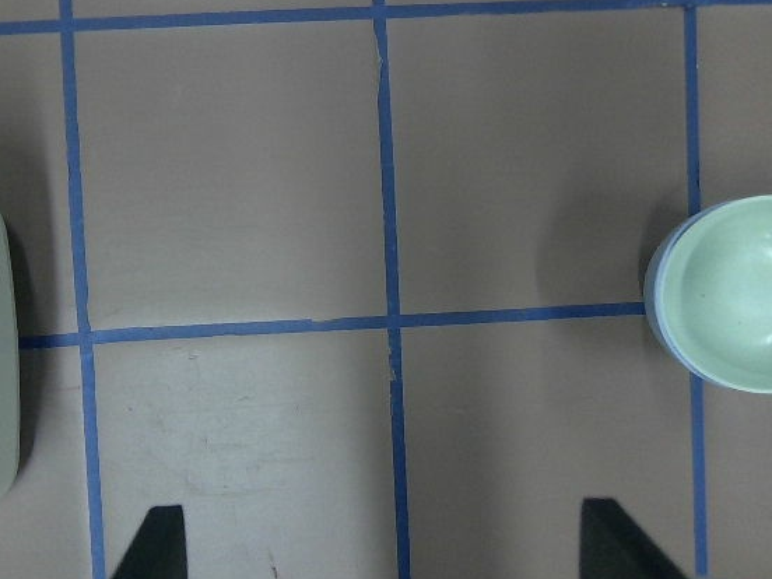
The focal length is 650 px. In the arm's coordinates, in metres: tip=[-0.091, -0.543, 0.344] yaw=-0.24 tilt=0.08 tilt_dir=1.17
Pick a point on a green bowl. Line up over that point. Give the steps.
Green bowl: at (708, 281)
Going straight down, the gripper lands at: (339, 345)
Offset right in the picture: about 0.287 m
Offset up in the picture: about 0.048 m
Picture right, in the arm's axes = (cos(yaw), sin(yaw)) = (cos(-0.24), sin(-0.24)) = (0.971, -0.238)
Picture up, in the arm's axes = (-sin(yaw), cos(yaw)) = (0.238, 0.971)
Move = offset right * picture right + offset up * picture up = 0.287 * (0.971, -0.238) + 0.048 * (0.238, 0.971) = (0.290, -0.022) m
New position = tip + move = (-0.091, -0.543) + (0.290, -0.022) = (0.199, -0.565) m
Length of the move = sqrt(0.290^2 + (-0.022)^2) = 0.291 m
Lined up before the move (within 0.02 m)? 0.291 >= 0.02, so no
